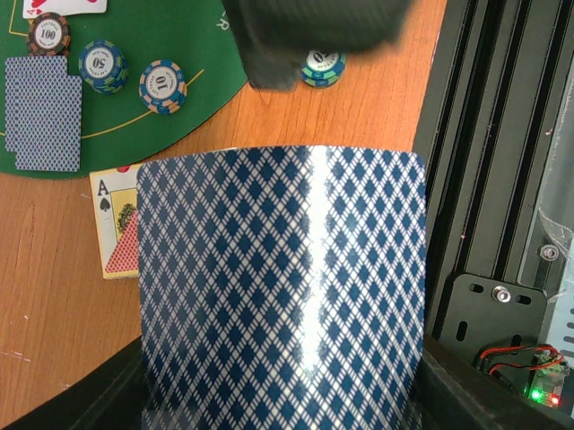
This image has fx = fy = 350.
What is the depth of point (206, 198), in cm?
6.4
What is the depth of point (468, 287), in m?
0.270
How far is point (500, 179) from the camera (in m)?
0.278
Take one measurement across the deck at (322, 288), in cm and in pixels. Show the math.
Physical span ≈ 6.0 cm
Edges: (139, 288), (424, 288)
Apparent span = 424 − 139 = 285 px
